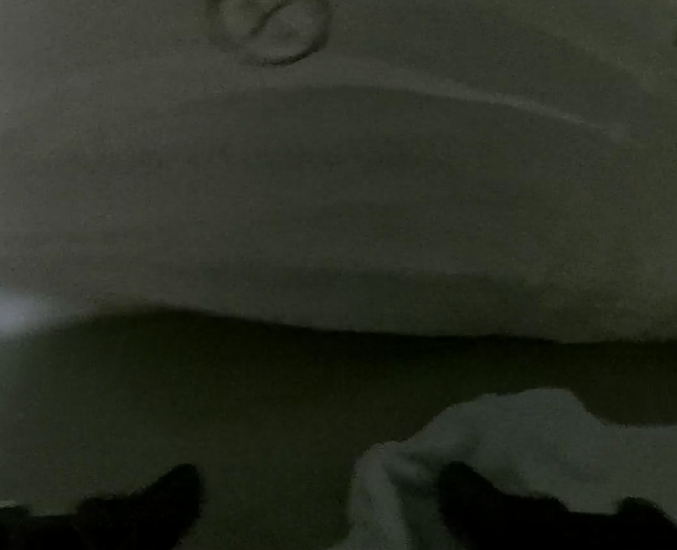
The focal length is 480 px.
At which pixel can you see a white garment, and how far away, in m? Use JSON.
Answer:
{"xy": [323, 201], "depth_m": 0.202}

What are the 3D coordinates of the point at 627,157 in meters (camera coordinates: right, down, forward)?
(0.116, -0.052, 0.168)

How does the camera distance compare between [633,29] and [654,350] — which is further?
[654,350]

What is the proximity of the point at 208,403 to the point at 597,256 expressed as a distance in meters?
0.196

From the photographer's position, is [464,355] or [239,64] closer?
[239,64]

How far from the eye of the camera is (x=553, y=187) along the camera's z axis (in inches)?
7.18

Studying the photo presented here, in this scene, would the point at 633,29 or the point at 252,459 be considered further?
the point at 252,459

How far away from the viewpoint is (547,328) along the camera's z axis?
0.755 feet

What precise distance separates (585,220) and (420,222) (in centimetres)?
7.3

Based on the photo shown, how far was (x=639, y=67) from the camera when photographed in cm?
14.6

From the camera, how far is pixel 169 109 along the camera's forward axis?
183 millimetres

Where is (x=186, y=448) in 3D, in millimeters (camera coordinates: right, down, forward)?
(-69, 76, 200)

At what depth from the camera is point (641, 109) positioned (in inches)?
6.10

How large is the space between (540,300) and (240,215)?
0.146 m

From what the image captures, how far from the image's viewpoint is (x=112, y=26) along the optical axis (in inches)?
6.40

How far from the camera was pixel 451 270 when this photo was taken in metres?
0.216

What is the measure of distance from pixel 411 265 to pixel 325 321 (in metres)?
0.056

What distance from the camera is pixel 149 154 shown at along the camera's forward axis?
195 mm
